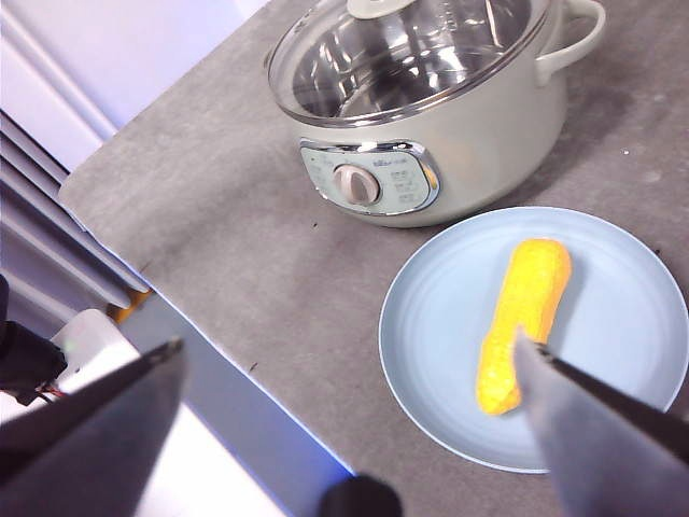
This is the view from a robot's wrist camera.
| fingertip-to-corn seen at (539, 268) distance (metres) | 0.235 |
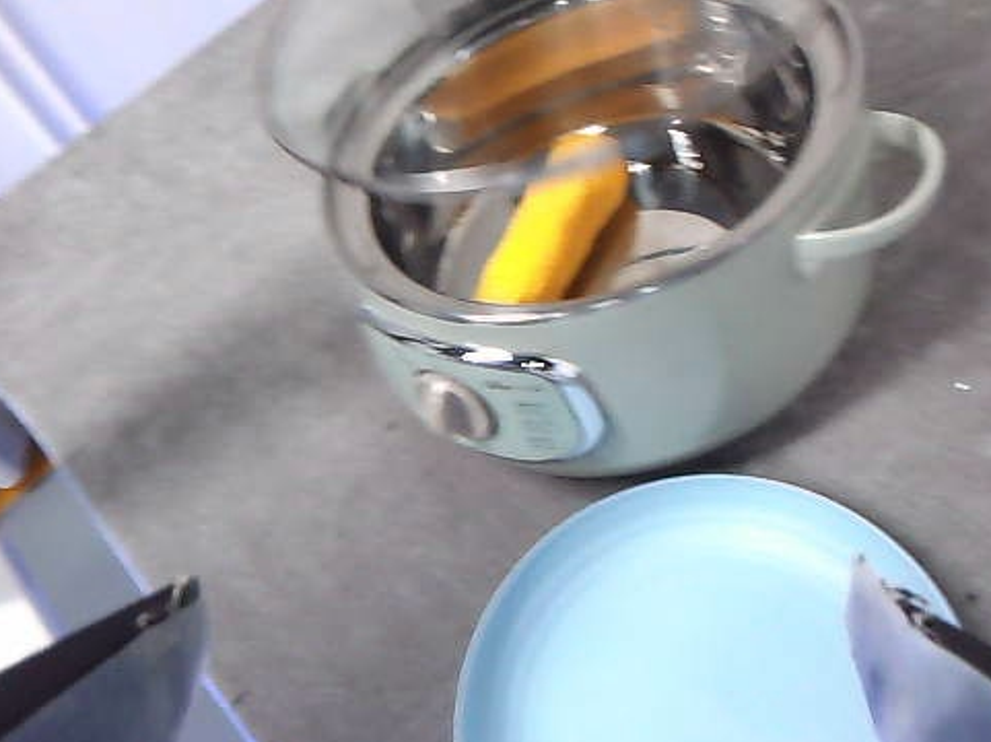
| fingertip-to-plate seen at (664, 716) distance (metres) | 0.265 |
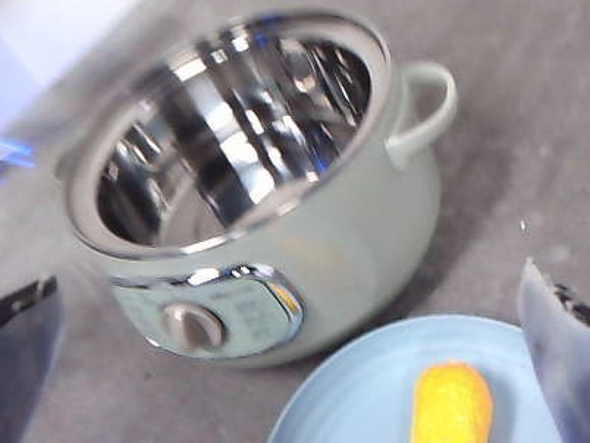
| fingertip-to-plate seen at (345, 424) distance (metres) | 0.286 |
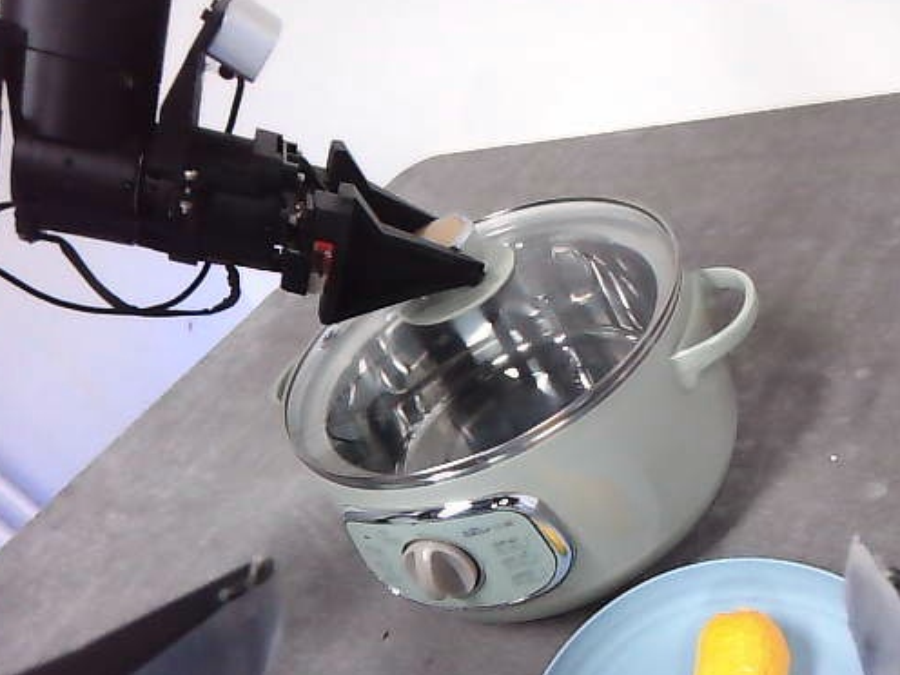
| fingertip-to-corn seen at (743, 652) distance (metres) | 0.249 |
